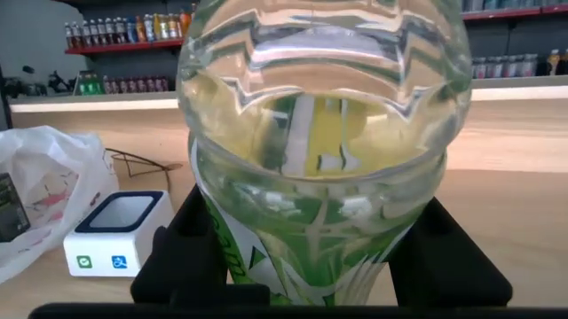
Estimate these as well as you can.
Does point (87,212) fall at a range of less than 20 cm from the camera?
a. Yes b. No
b. No
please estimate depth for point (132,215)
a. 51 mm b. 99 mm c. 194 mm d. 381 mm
d. 381 mm
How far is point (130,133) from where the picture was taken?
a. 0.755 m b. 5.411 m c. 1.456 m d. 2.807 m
a. 0.755 m
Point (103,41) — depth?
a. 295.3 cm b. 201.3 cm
b. 201.3 cm
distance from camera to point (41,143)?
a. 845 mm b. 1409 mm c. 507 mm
c. 507 mm
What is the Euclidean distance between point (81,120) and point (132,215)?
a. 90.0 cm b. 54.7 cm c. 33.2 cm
b. 54.7 cm
